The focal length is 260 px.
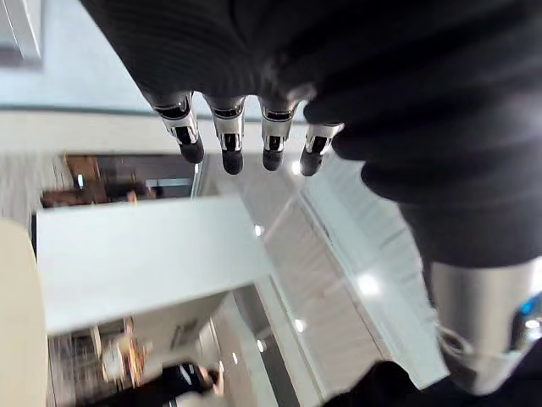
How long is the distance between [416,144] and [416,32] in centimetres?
1.9

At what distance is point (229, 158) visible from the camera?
19.0 cm

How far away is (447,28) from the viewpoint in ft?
0.138

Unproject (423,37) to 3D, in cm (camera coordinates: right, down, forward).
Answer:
(2.5, -3.0, 4.4)

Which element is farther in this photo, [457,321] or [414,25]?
[457,321]

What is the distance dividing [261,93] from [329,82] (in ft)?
0.128

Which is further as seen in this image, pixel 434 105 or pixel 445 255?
pixel 445 255

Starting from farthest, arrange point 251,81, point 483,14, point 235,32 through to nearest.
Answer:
point 251,81 → point 235,32 → point 483,14

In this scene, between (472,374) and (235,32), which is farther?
(472,374)

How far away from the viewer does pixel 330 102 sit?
2.37 inches

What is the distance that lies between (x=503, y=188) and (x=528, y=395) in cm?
24.9

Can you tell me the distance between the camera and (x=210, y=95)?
0.095 metres

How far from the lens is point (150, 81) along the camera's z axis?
0.083 metres

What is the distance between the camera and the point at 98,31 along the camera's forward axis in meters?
0.722

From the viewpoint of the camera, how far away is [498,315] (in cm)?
6.9

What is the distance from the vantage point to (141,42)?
6.4cm

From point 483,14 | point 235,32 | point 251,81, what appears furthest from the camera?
point 251,81

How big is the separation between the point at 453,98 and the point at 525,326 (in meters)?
0.067

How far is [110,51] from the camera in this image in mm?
683

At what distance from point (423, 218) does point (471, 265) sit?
0.056 feet

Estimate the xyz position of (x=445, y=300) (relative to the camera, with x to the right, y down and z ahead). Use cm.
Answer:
(5.1, 2.6, 7.7)

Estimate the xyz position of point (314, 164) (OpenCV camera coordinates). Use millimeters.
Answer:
(27, -34, 182)
